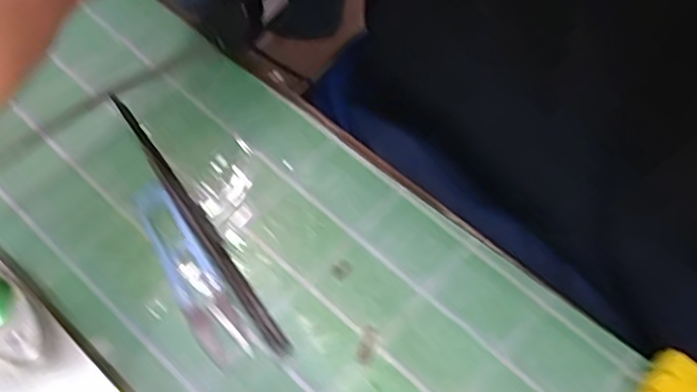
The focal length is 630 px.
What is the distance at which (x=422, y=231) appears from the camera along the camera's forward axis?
350 millimetres

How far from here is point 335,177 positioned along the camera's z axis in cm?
36.1

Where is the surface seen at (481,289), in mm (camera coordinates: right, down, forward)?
(70, 49, 339)

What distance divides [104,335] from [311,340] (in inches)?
4.08

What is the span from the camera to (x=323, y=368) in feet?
1.004

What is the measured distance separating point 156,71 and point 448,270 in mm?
201

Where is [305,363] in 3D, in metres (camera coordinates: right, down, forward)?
(-0.021, 0.082, 0.306)

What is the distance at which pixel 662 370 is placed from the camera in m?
0.310

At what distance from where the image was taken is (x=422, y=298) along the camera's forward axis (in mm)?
331

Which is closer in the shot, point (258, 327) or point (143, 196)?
point (258, 327)

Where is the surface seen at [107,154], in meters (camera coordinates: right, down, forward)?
(-0.138, -0.024, 0.354)

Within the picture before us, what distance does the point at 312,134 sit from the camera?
37.5 centimetres

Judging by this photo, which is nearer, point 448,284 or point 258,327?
point 258,327

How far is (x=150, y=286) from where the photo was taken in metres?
0.321

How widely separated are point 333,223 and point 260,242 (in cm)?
4.2

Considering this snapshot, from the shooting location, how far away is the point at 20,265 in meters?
0.315

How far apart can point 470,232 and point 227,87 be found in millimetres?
170

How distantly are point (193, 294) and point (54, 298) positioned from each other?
2.79 inches

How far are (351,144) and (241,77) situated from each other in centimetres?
8.3

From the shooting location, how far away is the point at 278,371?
30.4 cm
